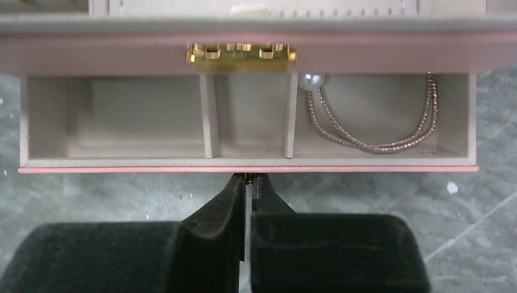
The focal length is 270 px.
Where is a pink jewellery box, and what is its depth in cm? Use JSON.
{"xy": [164, 80], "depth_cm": 15.0}
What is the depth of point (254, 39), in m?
0.086
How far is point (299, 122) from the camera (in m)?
0.146
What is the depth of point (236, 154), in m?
0.146
